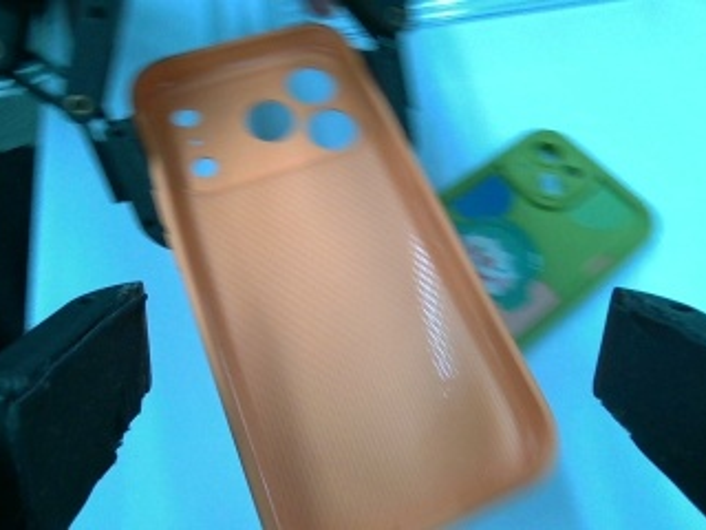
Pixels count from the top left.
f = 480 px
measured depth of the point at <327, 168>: 15.9cm
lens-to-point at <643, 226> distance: 22.8cm
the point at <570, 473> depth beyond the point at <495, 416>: 5.0cm
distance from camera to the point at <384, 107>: 15.5cm
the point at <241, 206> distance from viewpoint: 15.3cm
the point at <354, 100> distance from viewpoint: 16.6cm
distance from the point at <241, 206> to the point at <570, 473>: 16.1cm
